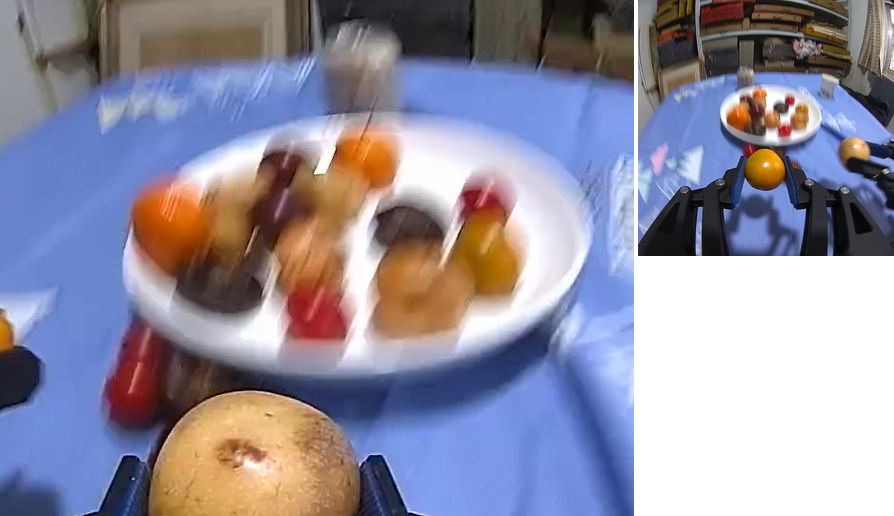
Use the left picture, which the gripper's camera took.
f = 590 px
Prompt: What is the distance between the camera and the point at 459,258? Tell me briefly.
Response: About 28.6cm.

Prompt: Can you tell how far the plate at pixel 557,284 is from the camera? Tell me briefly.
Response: The plate at pixel 557,284 sits about 25.8cm away.

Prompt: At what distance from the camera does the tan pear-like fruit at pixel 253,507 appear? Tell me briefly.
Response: The tan pear-like fruit at pixel 253,507 sits about 9.7cm away.

